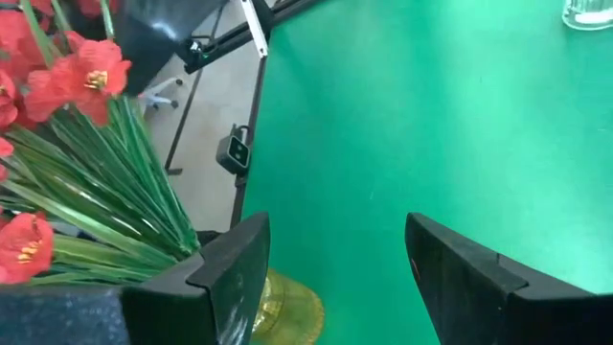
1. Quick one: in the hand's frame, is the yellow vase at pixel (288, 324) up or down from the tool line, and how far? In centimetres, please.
You'd move 15.9 centimetres down.
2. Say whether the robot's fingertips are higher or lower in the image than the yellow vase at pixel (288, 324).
In the image, the robot's fingertips appear higher than the yellow vase at pixel (288, 324).
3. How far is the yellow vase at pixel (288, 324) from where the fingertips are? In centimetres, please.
I'd put it at 19.4 centimetres.
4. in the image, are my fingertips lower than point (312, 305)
No.
